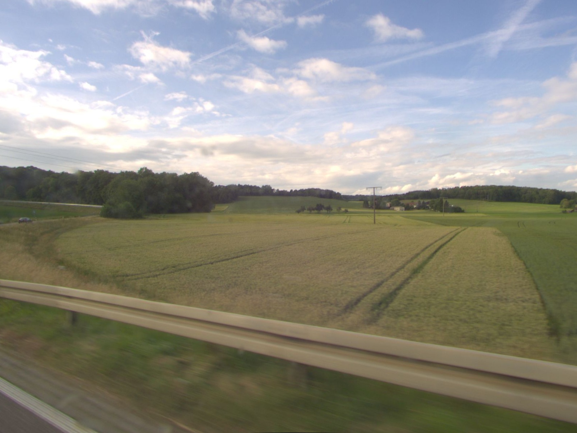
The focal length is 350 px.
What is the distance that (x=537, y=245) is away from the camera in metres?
51.4

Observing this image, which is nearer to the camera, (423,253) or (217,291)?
(217,291)

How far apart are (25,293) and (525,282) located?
3408 centimetres

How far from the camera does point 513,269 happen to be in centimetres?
3487

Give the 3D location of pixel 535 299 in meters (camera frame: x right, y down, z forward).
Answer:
(17.47, 5.62, 24.70)

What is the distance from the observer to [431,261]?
129ft

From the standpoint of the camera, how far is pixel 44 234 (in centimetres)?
7194

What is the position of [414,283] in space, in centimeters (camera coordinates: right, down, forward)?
(1045, 534, 2907)

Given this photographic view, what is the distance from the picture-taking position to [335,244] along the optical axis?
56.0 m

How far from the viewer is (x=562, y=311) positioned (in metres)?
20.5

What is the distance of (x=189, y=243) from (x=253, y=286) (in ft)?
97.5

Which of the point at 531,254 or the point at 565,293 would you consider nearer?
the point at 565,293

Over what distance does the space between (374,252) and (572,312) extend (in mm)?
26880

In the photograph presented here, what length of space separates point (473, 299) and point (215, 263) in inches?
988

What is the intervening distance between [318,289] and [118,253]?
31510mm

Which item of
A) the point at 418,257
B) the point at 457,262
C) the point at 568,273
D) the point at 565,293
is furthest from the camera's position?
the point at 418,257

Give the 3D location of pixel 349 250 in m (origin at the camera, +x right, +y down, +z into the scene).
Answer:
(8.27, 4.49, 47.96)

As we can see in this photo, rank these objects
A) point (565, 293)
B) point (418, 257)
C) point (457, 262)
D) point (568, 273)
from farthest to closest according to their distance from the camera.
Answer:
point (418, 257)
point (457, 262)
point (568, 273)
point (565, 293)

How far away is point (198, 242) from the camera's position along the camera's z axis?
56.5 meters

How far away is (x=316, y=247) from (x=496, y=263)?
2281 cm

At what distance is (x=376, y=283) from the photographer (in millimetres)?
29570

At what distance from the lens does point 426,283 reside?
2878 centimetres
